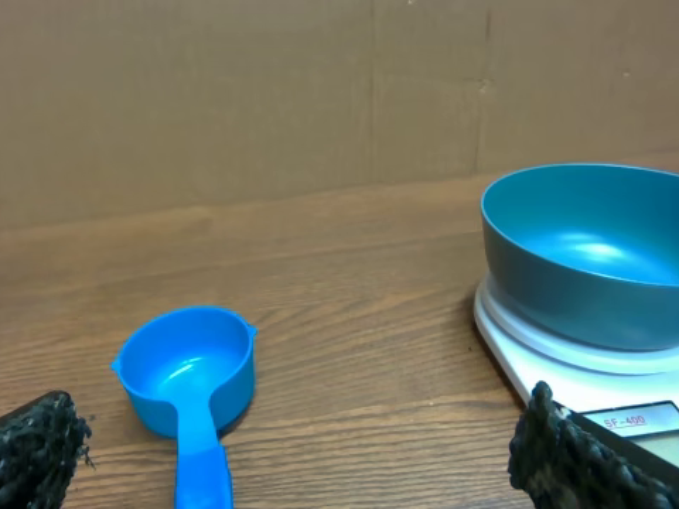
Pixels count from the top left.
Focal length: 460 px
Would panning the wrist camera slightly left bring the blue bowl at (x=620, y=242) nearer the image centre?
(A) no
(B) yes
(A)
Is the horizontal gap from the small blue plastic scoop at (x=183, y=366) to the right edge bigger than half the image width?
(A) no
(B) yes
(B)
